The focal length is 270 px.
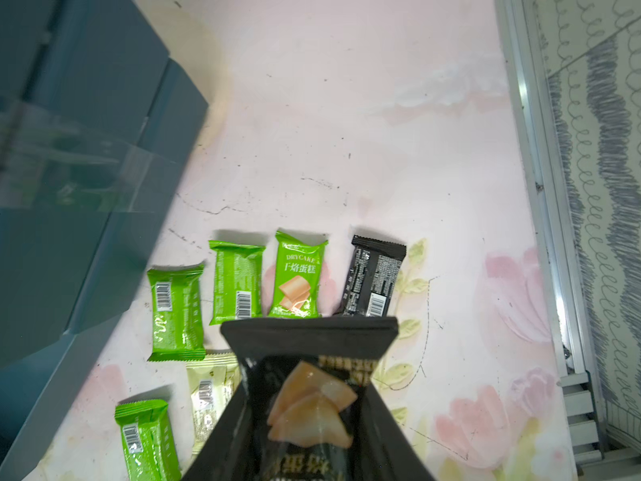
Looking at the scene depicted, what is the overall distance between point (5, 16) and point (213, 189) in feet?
0.565

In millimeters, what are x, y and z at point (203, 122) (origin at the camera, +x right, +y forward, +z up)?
(-116, 254, 108)

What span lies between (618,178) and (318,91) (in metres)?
0.300

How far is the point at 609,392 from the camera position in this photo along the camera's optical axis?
0.320 metres

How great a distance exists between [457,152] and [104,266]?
12.78 inches

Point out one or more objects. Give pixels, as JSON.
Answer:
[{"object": "black packet", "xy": [307, 346]}]

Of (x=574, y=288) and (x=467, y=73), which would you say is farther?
(x=574, y=288)

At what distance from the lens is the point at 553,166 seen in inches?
12.37

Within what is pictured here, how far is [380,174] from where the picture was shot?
269 mm

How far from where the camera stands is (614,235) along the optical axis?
29.2 cm

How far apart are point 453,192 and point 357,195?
95mm

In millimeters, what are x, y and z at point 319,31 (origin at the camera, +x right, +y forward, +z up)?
(-2, 262, 191)

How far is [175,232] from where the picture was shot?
256 millimetres

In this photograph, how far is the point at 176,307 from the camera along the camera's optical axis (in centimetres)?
24.0

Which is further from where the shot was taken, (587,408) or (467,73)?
(587,408)

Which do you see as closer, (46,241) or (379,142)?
(46,241)

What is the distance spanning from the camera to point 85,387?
25.3cm

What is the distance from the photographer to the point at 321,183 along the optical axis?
0.870 feet
